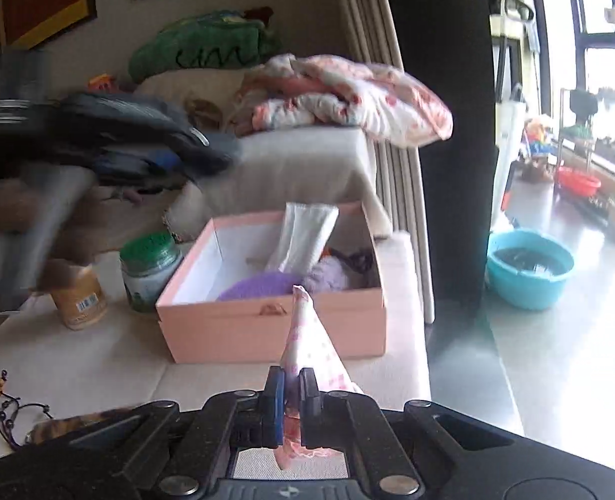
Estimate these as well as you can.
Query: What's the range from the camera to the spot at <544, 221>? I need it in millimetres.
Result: The depth is 1842 mm.
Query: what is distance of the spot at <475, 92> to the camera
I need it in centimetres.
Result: About 91.2 cm from the camera.
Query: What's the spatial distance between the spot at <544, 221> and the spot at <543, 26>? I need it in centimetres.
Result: 213.3 cm
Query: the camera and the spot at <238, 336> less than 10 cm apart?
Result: Nope
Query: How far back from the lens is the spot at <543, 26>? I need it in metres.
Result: Around 2.436 m.
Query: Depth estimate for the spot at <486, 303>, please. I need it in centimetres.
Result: I'd estimate 122.3 cm.
